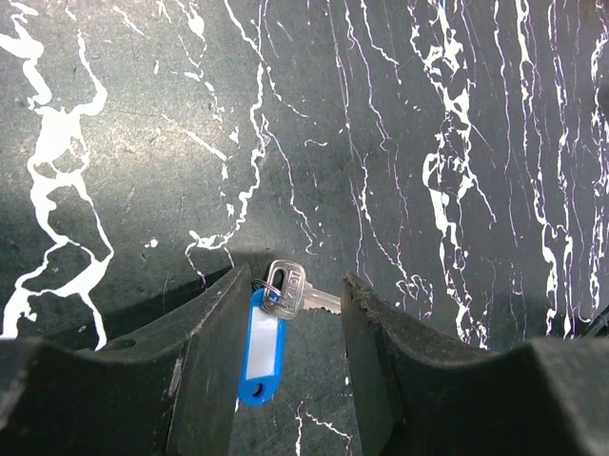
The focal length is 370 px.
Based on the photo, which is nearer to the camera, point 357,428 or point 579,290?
point 357,428

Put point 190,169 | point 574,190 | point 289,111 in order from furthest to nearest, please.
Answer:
point 574,190, point 289,111, point 190,169

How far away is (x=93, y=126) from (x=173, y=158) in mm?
27

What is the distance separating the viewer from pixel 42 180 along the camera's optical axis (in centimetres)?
11.1

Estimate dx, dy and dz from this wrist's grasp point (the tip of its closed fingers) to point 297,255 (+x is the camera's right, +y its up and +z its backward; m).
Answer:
(0.002, 0.008, -0.018)

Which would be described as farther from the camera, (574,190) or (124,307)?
(574,190)

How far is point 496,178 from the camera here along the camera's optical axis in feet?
0.868

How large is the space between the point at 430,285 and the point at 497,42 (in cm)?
17.9

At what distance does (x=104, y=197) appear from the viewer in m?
0.121

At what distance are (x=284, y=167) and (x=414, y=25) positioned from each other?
0.122 metres

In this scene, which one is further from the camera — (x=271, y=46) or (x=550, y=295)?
(x=550, y=295)

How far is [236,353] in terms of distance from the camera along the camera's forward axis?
0.121m

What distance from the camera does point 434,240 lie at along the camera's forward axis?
225 millimetres

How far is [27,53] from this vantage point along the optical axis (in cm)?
10.8

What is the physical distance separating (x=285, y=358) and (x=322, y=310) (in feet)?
0.091

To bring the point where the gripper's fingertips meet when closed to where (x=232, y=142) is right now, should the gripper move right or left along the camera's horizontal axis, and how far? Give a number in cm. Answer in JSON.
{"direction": "left", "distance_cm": 2.4}

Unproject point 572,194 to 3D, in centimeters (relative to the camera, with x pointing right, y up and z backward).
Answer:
(25.9, 3.4, -34.8)

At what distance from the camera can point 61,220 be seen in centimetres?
11.5

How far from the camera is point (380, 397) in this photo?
77mm

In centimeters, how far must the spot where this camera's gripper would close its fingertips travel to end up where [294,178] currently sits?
4.5

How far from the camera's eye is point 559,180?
1.075 feet

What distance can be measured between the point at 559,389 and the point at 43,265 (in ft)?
0.422

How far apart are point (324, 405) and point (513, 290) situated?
192 mm

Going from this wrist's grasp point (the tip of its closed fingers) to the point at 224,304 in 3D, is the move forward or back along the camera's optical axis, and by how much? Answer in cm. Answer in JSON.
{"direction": "back", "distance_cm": 4.5}

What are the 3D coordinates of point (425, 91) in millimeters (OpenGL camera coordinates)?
(74, 81, -215)

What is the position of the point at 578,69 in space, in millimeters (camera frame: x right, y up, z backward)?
(261, 150, -343)

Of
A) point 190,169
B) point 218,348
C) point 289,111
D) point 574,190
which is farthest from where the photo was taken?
point 574,190
